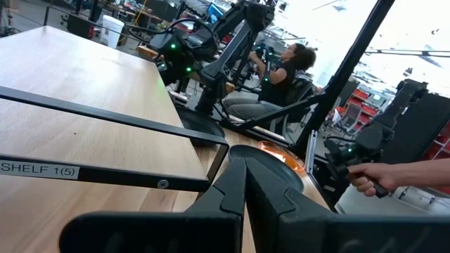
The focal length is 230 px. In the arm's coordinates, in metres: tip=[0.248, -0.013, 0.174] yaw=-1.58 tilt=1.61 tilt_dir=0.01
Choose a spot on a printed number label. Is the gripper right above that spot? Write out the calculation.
Printed number label: pixel (13, 168)
Where the gripper would land: (208, 246)
Offset right in the picture ≈ -0.113 m
Offset up in the picture ≈ 0.009 m
Picture right, in the arm's axes = (cos(yaw), sin(yaw)) = (cos(-1.58), sin(-1.58)) = (-0.009, -1.000)
Picture up, in the arm's axes = (-sin(yaw), cos(yaw)) = (1.000, -0.009)
Move = offset right * picture right + offset up * picture up = -0.113 * (-0.009, -1.000) + 0.009 * (1.000, -0.009) = (0.010, 0.113) m
New position = tip + move = (0.248, -0.013) + (0.010, 0.113) = (0.258, 0.100) m
Distance to move = sqrt(0.010^2 + 0.113^2) = 0.113 m
Lined up (within 0.02 m)? 0.113 >= 0.02, so no
